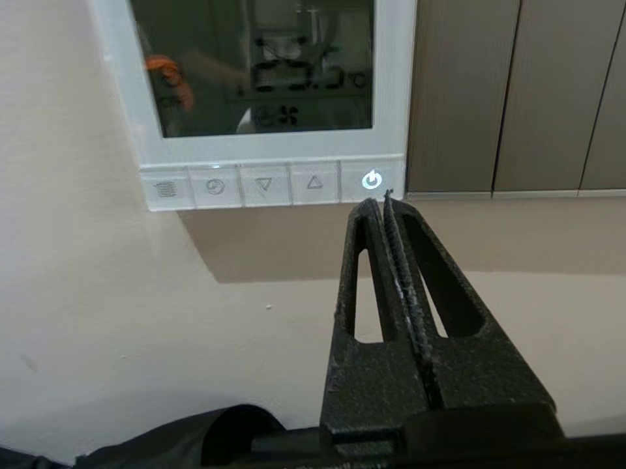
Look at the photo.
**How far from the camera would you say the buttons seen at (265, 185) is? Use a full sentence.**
The image puts the buttons seen at (265, 185) at a depth of 13 centimetres.

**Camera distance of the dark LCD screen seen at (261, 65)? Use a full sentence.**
The distance between the lens and the dark LCD screen seen at (261, 65) is 11 centimetres.

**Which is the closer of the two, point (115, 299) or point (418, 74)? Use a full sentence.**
Measured from the camera, the closer of point (115, 299) and point (418, 74) is point (418, 74).

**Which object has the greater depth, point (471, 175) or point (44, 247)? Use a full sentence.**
Comparing point (44, 247) and point (471, 175), the more distant object is point (44, 247).

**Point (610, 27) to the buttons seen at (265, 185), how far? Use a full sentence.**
From point (610, 27) to the buttons seen at (265, 185) it is 10 centimetres.

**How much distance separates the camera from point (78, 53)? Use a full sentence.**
The depth at point (78, 53) is 13 centimetres.

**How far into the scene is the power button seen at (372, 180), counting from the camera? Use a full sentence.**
Seen from the camera, the power button seen at (372, 180) lies at a depth of 13 centimetres.

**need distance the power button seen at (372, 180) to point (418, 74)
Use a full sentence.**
The segment joining the power button seen at (372, 180) and point (418, 74) has a length of 3 centimetres.

